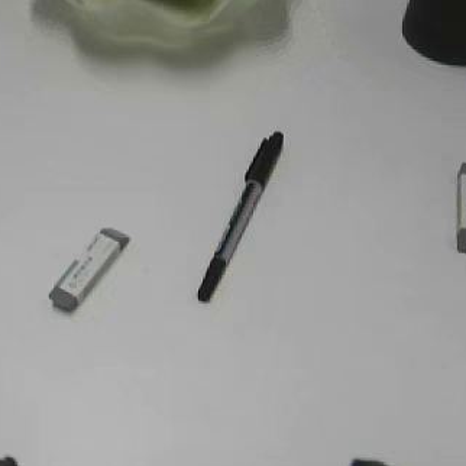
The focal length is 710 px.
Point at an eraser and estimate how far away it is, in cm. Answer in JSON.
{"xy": [90, 271], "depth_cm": 40.6}
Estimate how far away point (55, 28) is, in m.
0.54
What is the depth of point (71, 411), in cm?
37.0
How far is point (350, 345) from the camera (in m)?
0.39
